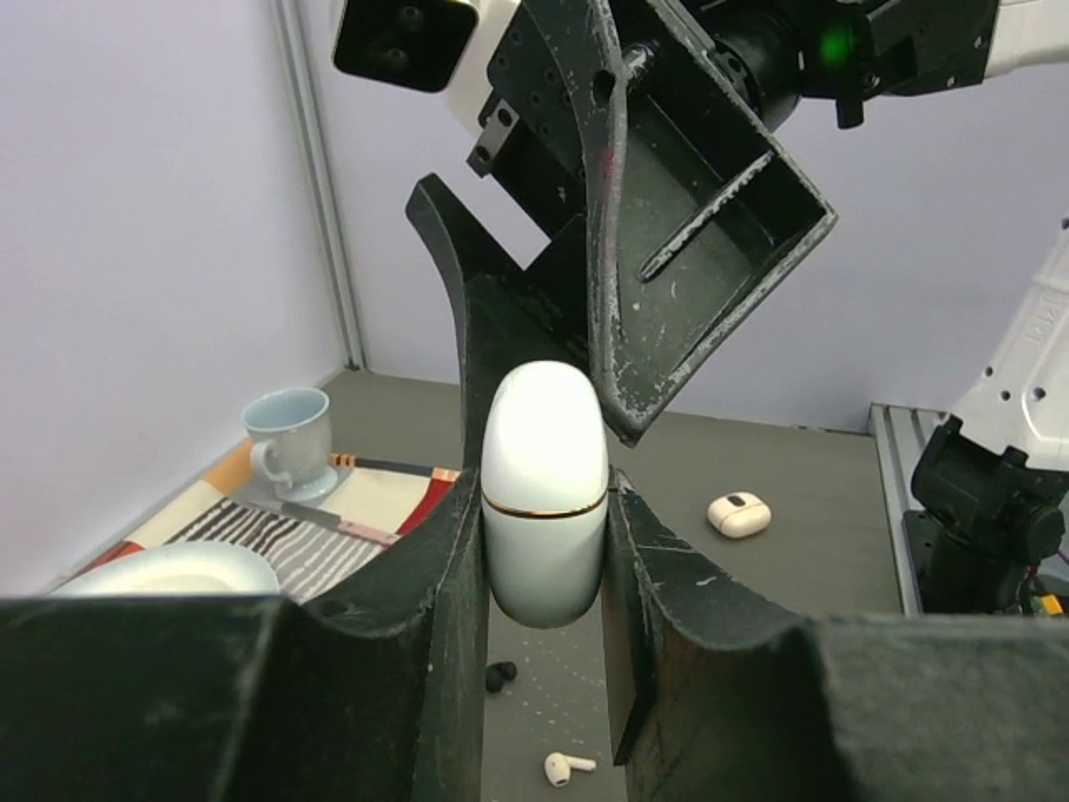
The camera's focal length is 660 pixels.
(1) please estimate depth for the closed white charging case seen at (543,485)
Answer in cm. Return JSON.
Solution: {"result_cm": 11.9}
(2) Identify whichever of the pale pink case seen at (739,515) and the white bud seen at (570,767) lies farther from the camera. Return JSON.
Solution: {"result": "pale pink case"}
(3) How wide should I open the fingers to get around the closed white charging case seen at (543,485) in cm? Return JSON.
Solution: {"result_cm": 2.4}
